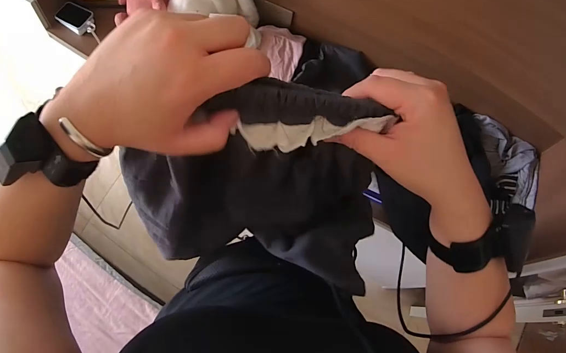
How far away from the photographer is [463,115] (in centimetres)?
71.2

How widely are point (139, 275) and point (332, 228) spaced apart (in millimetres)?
1391

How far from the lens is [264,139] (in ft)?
0.91

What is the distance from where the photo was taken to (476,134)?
71.5cm

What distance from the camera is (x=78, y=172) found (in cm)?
23.0

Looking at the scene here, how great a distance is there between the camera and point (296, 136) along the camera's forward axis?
274 mm

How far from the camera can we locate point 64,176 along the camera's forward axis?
0.22m

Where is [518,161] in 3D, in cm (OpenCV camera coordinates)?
(61.3, -1.8, 72.4)

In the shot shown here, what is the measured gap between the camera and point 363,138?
0.909 ft

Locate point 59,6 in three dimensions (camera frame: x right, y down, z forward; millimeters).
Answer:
(-740, -527, 817)

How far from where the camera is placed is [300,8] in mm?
777

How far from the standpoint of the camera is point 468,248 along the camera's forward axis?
28.3 centimetres

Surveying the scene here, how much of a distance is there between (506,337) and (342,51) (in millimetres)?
724

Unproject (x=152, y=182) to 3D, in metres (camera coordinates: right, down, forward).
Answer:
(-0.150, 0.010, 0.369)

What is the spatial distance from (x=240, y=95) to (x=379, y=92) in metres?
0.11

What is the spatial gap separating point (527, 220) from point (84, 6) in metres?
1.20

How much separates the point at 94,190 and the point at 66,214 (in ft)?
4.47

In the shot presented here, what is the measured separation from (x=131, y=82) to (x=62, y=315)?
263 millimetres
